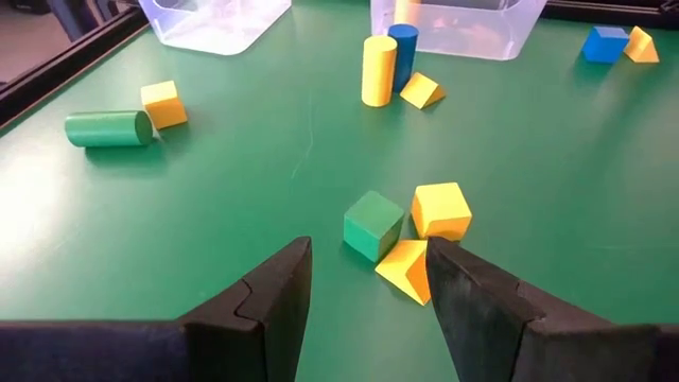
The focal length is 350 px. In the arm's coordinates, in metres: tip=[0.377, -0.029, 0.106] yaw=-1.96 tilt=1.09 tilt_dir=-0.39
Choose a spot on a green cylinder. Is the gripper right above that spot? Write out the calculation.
Green cylinder: at (109, 127)
Spot straight below the gripper: (362, 366)
Offset right in the picture ≈ -0.214 m
Offset up in the picture ≈ 0.185 m
Picture right, in the arm's axes = (cos(yaw), sin(yaw)) = (cos(-1.96), sin(-1.96)) = (-0.379, -0.925)
Picture up, in the arm's axes = (-sin(yaw), cos(yaw)) = (0.925, -0.379)
Move = offset right × picture right + offset up × picture up = -0.214 × (-0.379, -0.925) + 0.185 × (0.925, -0.379) = (0.252, 0.128) m
Target = tip + move = (0.377, -0.029) + (0.252, 0.128) = (0.629, 0.099) m
Distance to move = √(0.252² + 0.128²) = 0.283 m
Lined up (within 0.02 m)? 0.283 ≥ 0.02, so no
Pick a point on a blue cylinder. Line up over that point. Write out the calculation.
Blue cylinder: at (402, 51)
Spot straight below the gripper: (362, 366)
Offset right in the picture ≈ 0.048 m
Offset up in the picture ≈ 0.264 m
Picture right, in the arm's axes = (cos(yaw), sin(yaw)) = (cos(-1.96), sin(-1.96)) = (-0.379, -0.925)
Picture up, in the arm's axes = (-sin(yaw), cos(yaw)) = (0.925, -0.379)
Move = offset right × picture right + offset up × picture up = 0.048 × (-0.379, -0.925) + 0.264 × (0.925, -0.379) = (0.226, -0.144) m
Target = tip + move = (0.377, -0.029) + (0.226, -0.144) = (0.603, -0.173) m
Distance to move = √(0.226² + (-0.144)²) = 0.268 m
Lined up already (within 0.02 m)? 0.268 ≥ 0.02, so no
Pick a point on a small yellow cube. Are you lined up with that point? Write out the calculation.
Small yellow cube: at (164, 105)
Spot straight below the gripper: (362, 366)
Offset right in the picture ≈ -0.176 m
Offset up in the picture ≈ 0.219 m
Picture right, in the arm's axes = (cos(yaw), sin(yaw)) = (cos(-1.96), sin(-1.96)) = (-0.379, -0.925)
Picture up, in the arm's axes = (-sin(yaw), cos(yaw)) = (0.925, -0.379)
Move = offset right × picture right + offset up × picture up = -0.176 × (-0.379, -0.925) + 0.219 × (0.925, -0.379) = (0.269, 0.080) m
Target = tip + move = (0.377, -0.029) + (0.269, 0.080) = (0.646, 0.051) m
Distance to move = √(0.269² + 0.080²) = 0.281 m
Lined up (within 0.02 m)? 0.281 ≥ 0.02, so no
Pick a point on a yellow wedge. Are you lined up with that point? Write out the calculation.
Yellow wedge: at (408, 270)
Spot straight below the gripper: (362, 366)
Offset right in the picture ≈ 0.031 m
Offset up in the picture ≈ 0.049 m
Picture right, in the arm's axes = (cos(yaw), sin(yaw)) = (cos(-1.96), sin(-1.96)) = (-0.379, -0.925)
Picture up, in the arm's axes = (-sin(yaw), cos(yaw)) = (0.925, -0.379)
Move = offset right × picture right + offset up × picture up = 0.031 × (-0.379, -0.925) + 0.049 × (0.925, -0.379) = (0.034, -0.047) m
Target = tip + move = (0.377, -0.029) + (0.034, -0.047) = (0.411, -0.076) m
Distance to move = √(0.034² + (-0.047)²) = 0.058 m
Lined up (within 0.02 m)? 0.058 ≥ 0.02, so no
